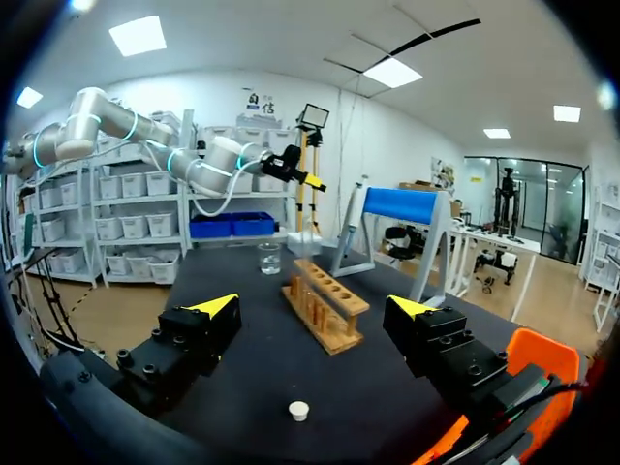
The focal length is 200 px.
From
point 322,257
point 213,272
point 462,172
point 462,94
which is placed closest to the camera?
point 213,272

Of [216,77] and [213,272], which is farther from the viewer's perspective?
[216,77]

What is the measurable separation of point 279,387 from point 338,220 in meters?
2.85

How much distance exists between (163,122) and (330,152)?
7.233 ft

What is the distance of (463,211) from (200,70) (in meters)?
6.18

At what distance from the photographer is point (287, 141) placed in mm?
1966

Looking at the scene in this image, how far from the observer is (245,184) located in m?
1.82

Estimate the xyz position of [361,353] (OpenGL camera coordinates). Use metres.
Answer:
(0.080, -0.213, -0.289)

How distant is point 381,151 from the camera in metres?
3.19

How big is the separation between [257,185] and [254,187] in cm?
3.7

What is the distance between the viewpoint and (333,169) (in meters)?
2.85

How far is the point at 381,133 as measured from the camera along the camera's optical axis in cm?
313.8

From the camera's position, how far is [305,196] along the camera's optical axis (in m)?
2.69

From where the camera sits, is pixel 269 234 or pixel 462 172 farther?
pixel 462 172

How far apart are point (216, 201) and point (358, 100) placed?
2.66 m

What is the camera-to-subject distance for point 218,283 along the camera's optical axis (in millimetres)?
515

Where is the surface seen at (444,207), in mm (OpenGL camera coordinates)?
(253, 36, -340)

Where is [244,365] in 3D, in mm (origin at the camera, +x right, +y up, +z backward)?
(-108, -217, -250)

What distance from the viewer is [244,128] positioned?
1.77m

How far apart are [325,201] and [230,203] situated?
4.306 feet

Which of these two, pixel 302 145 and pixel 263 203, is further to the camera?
pixel 263 203

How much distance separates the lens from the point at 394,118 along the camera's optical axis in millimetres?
3227

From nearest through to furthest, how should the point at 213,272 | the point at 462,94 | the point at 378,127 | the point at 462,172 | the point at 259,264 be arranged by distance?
the point at 213,272 < the point at 259,264 < the point at 462,94 < the point at 378,127 < the point at 462,172
